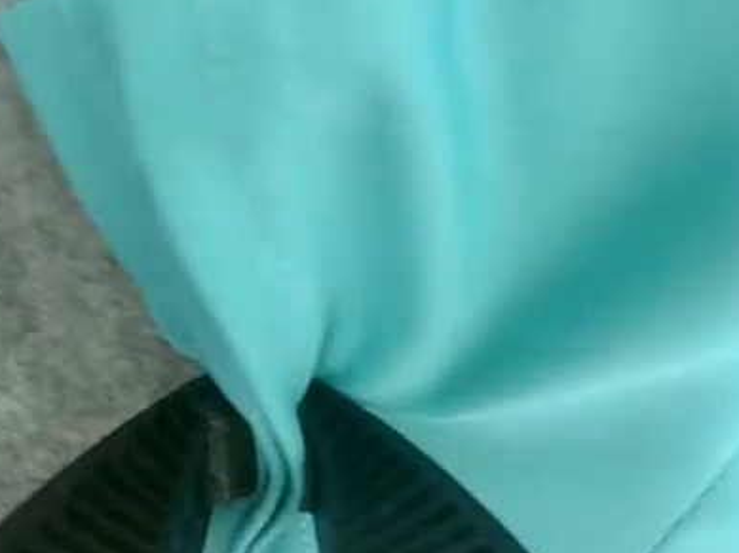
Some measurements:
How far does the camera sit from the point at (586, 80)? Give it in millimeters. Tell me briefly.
About 95 mm.
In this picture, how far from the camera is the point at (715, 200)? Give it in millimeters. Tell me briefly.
Roughly 101 mm.
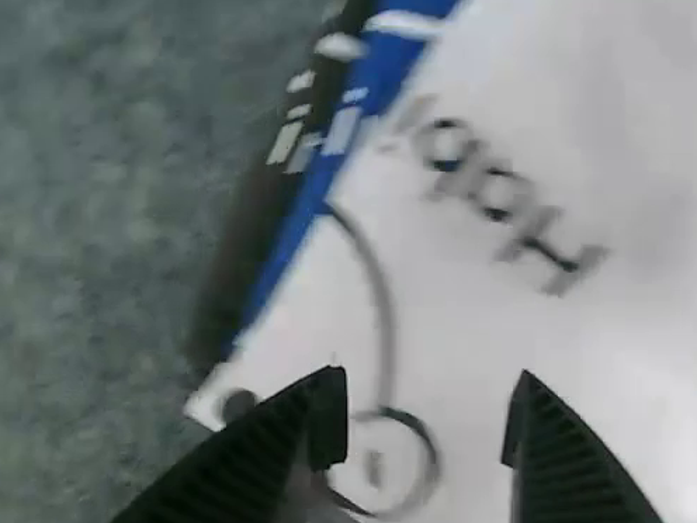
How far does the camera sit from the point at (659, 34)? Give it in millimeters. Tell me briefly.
About 191 mm.
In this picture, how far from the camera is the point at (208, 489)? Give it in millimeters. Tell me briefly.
Roughly 95 mm.
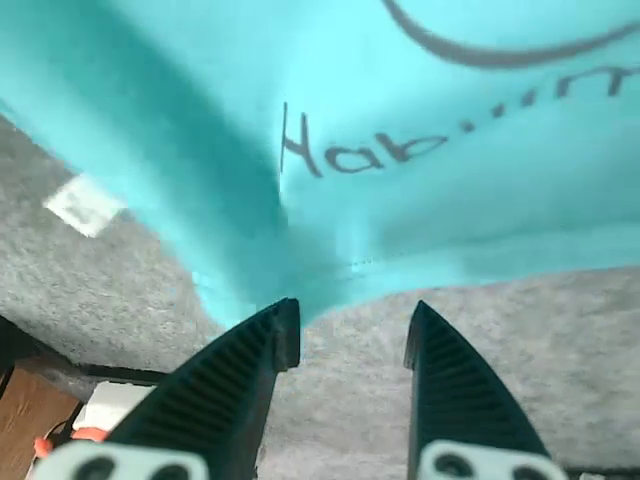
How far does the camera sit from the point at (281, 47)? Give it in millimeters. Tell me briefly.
About 110 mm.
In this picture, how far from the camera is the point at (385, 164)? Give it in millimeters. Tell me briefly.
Roughly 128 mm.
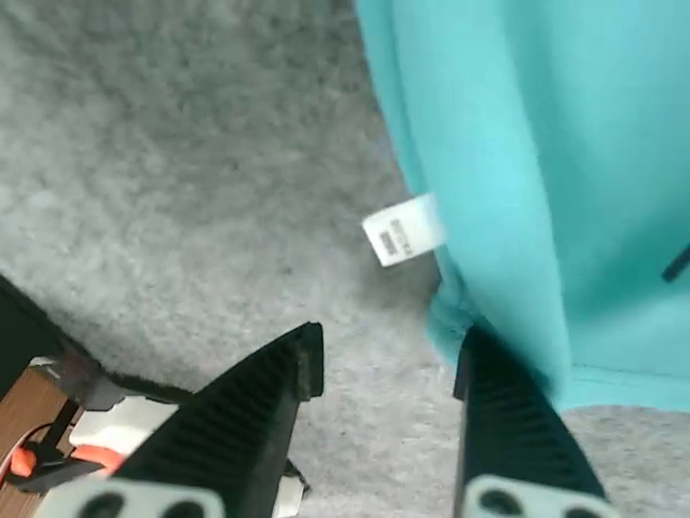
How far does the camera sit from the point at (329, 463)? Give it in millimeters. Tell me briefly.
About 223 mm.
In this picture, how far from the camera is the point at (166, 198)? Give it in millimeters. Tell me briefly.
Roughly 123 mm.
